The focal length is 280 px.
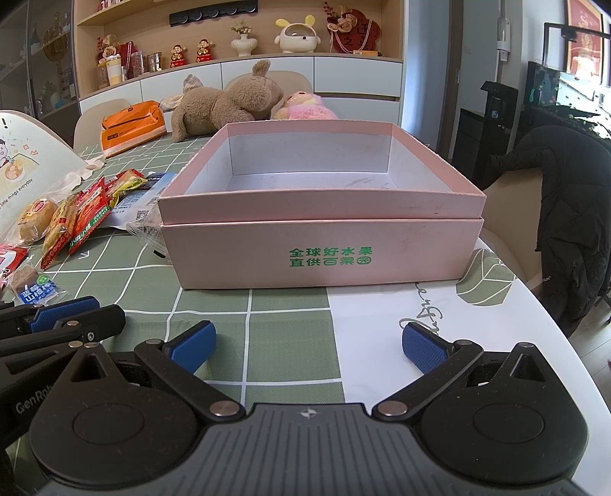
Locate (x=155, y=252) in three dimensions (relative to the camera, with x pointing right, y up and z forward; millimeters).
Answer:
(-129, 3, 215)

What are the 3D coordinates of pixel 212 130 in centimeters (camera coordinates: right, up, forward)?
(-19.5, 25.4, 51.3)

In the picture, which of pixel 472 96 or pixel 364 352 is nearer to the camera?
pixel 364 352

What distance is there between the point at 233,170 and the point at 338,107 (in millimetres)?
1092

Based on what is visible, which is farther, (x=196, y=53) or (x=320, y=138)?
(x=196, y=53)

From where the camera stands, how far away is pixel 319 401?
12.7cm

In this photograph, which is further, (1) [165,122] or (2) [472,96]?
(2) [472,96]

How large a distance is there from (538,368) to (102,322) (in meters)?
0.191

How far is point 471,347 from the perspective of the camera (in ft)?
0.266

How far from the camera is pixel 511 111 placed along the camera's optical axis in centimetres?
150.0

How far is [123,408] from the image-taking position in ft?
0.154

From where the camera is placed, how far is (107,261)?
0.209 meters

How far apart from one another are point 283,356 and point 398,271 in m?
0.093

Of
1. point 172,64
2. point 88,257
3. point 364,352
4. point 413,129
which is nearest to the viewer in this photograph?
point 364,352

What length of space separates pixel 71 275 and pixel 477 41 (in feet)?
10.370

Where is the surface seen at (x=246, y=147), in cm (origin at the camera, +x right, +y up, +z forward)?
(-7.4, 13.0, 31.6)

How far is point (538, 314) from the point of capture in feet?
0.429

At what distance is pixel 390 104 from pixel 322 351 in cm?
138.1

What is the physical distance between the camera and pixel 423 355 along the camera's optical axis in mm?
112

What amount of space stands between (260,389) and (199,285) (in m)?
0.086

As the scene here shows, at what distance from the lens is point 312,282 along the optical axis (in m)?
0.185

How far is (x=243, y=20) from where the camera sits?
110.5 centimetres

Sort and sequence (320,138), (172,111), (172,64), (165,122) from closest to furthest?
(320,138) < (172,111) < (165,122) < (172,64)
